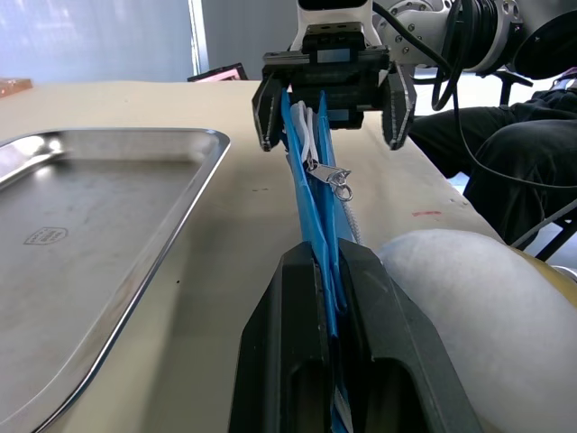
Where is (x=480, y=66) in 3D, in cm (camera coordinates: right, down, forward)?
(16.2, -12.6, 29.8)

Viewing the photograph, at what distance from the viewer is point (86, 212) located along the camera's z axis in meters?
0.259

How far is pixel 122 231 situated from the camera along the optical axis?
23.5 centimetres

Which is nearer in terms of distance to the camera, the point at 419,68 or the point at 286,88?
the point at 286,88

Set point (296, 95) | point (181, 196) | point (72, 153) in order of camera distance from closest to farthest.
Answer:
point (296, 95) < point (181, 196) < point (72, 153)

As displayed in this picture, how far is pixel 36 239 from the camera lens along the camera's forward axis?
231mm

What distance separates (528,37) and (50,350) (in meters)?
0.374

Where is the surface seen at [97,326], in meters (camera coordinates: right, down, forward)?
(-0.077, 0.045, 0.143)

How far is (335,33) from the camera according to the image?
0.671 feet

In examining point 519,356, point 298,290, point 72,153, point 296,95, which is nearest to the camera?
point 298,290

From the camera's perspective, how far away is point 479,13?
0.271 metres

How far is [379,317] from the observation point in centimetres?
6.4

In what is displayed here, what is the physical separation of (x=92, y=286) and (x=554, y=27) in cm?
36.5

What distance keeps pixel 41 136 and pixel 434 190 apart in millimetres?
355

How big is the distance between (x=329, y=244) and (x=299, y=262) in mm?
12

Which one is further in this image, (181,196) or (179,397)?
(181,196)

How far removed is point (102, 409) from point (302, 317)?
0.110m

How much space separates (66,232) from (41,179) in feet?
0.359

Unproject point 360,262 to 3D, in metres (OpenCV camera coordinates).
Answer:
(0.015, 0.010, 0.077)

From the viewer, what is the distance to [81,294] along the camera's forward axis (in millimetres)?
185

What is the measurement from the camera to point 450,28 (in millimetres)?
272

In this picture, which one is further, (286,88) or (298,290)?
(286,88)

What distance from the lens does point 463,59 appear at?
0.278m
